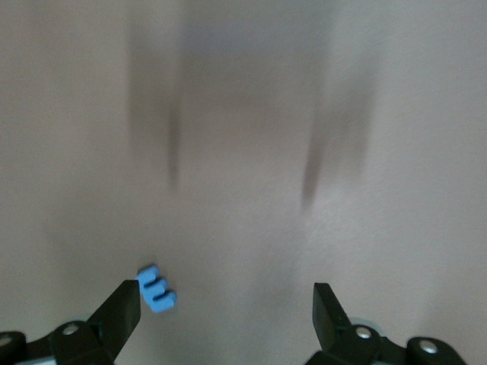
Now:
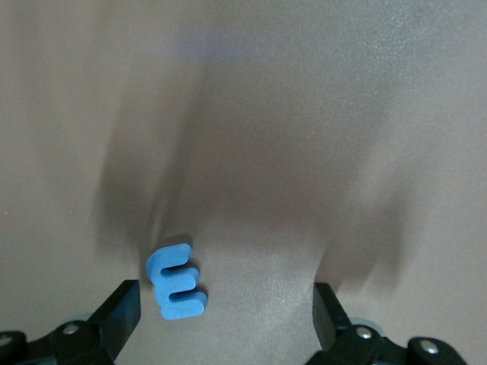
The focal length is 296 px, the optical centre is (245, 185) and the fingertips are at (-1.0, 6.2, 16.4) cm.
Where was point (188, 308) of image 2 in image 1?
[164, 304]
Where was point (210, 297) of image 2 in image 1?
[178, 294]
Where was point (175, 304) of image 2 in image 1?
[156, 303]
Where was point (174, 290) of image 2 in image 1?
[153, 296]
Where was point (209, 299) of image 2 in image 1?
[178, 296]
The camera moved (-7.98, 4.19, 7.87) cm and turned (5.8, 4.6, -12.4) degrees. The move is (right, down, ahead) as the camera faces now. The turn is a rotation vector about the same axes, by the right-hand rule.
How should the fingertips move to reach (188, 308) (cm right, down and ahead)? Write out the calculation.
Same point in image 1: (164, 304)
Lens distortion: small
With the camera's turn undone = (164, 304) rotated by (-5.8, -4.6, 12.4) degrees = (104, 320)
Shift in x = 104 - 188 = -84 px
Pixels from centre = 104 - 245 = -141 px
Depth = (focal length * move right - pixels from centre * move ahead) / shift = (296 * (-7.98) - (-141) * 7.87) / (-84) = (-2362.08 - (-1109.67)) / (-84) = -1252.41 / (-84) = 14.9 cm
Right of the camera = (x - centre x) * depth / focal length = (188 - 245) * 14.9 / 296 = -2.9 cm
Down from the camera = (y - centre y) * depth / focal length = (308 - 185) * 14.9 / 296 = 6.2 cm
Offset = (right, down, depth) - fingertips = (-2.9, 6.2, 14.9) - (-1.0, 6.2, 16.4) = (-1.9, 0.0, -1.5) cm
Between the fingers? yes
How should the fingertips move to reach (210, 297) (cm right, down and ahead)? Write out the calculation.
Same point in image 1: (178, 294)
Lens distortion: small
With the camera's turn undone = (178, 294) rotated by (-5.8, -4.6, 12.4) degrees = (122, 311)
Shift in x = 122 - 210 = -88 px
Pixels from centre = 122 - 245 = -123 px
Depth = (focal length * move right - pixels from centre * move ahead) / shift = (296 * (-7.98) - (-123) * 7.87) / (-88) = (-2362.08 - (-968.01)) / (-88) = -1394.07 / (-88) = 15.8 cm
Right of the camera = (x - centre x) * depth / focal length = (210 - 245) * 15.8 / 296 = -1.9 cm
Down from the camera = (y - centre y) * depth / focal length = (297 - 185) * 15.8 / 296 = 6.0 cm
Offset = (right, down, depth) - fingertips = (-1.9, 6.0, 15.8) - (-1.0, 6.2, 16.4) = (-0.9, -0.2, -0.6) cm
Between the fingers? yes
